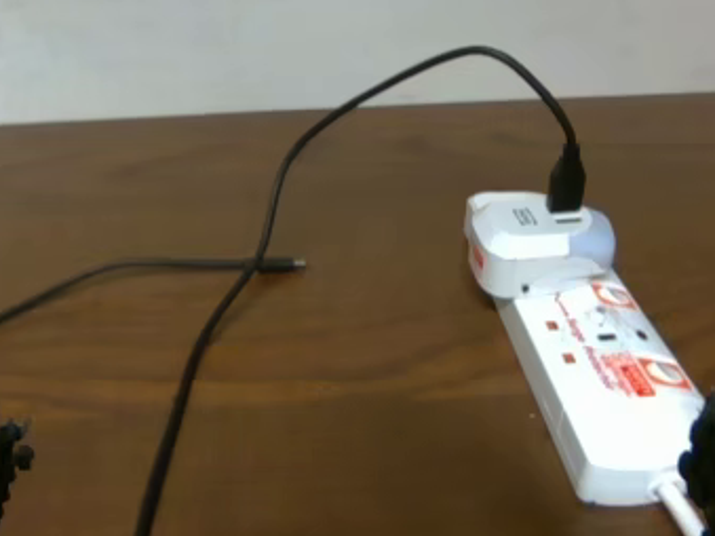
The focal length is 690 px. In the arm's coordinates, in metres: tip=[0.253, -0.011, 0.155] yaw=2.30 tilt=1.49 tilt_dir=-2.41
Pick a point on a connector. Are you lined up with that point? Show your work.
Connector: at (566, 176)
Going straight down, the gripper lands: below the image
Error right in the image: about 0.113 m
Error up in the image: about 0.244 m
Image right, in the arm's axes = (cos(yaw), sin(yaw)) = (cos(2.30), sin(2.30)) = (-0.666, 0.746)
Image up, in the arm's axes = (-sin(yaw), cos(yaw)) = (-0.746, -0.666)
Move = error right * image right + error up * image up = 0.113 * (-0.666, 0.746) + 0.244 * (-0.746, -0.666) = (-0.257, -0.078) m
Target = tip + move = (0.253, -0.011) + (-0.257, -0.078) = (-0.004, -0.089) m
Distance to move = sqrt((-0.257)^2 + (-0.078)^2) = 0.269 m
Lined up (within 0.02 m)? 0.269 >= 0.02, so no
